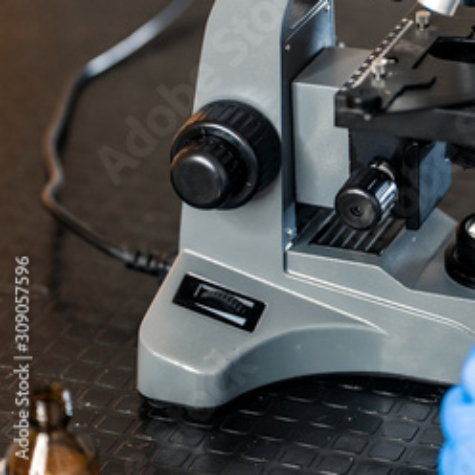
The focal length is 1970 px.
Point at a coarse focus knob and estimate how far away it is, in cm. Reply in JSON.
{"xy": [225, 156], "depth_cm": 81.4}
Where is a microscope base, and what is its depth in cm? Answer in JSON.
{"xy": [341, 322], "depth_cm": 85.0}
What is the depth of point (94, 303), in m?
0.911
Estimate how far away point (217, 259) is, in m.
0.860
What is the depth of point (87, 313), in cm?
90.3
